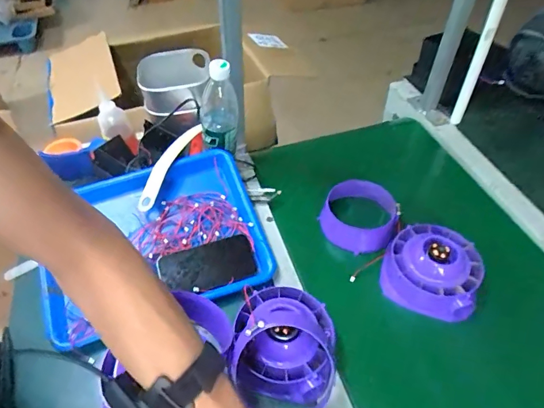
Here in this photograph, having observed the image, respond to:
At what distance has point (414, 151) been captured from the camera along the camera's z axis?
0.85 metres

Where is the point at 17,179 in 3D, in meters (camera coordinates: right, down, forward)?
(-0.155, -0.015, 0.240)

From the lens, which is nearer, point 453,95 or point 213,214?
point 213,214

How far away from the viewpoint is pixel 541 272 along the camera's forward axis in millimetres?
661

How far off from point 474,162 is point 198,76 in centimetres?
58.8

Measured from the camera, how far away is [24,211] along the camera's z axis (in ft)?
0.82

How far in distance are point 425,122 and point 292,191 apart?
330 mm

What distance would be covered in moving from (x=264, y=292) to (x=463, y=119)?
1.917 ft

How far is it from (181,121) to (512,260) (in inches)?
25.18

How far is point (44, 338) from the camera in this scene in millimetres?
572

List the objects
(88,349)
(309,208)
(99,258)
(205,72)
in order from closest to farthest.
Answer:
(99,258) < (88,349) < (205,72) < (309,208)

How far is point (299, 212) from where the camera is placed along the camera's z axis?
96.6 cm

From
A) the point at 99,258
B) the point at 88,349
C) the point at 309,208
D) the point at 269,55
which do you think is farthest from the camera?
the point at 269,55

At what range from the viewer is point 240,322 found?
54.1cm

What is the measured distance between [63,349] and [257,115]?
768 millimetres

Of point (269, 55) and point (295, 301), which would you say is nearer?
point (295, 301)

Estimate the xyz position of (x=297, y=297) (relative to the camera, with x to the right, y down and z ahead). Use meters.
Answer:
(0.034, 0.129, 0.563)

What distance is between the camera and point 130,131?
780 millimetres

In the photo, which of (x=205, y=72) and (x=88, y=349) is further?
(x=205, y=72)

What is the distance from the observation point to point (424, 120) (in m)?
0.91

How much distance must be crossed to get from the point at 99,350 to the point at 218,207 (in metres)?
0.27

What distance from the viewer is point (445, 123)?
87.9 centimetres

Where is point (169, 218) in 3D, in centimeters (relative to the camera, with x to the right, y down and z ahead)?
(-16.9, 2.3, 65.8)
